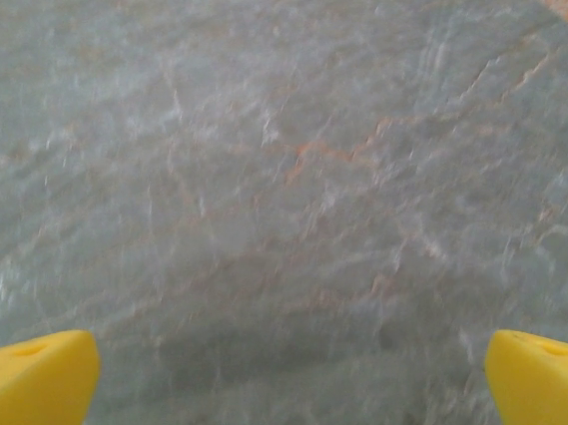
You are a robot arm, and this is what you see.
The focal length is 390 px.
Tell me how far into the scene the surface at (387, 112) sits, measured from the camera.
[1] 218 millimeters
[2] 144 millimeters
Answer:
[1]
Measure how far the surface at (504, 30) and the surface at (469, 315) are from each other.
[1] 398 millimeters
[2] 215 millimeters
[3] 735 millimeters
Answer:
[2]
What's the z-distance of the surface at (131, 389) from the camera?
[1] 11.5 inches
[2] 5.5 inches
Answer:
[2]
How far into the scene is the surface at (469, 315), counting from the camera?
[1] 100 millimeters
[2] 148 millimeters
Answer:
[2]
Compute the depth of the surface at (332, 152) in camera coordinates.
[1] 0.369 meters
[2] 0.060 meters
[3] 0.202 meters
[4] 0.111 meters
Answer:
[3]
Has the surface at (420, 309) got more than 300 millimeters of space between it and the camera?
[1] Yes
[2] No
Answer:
[2]
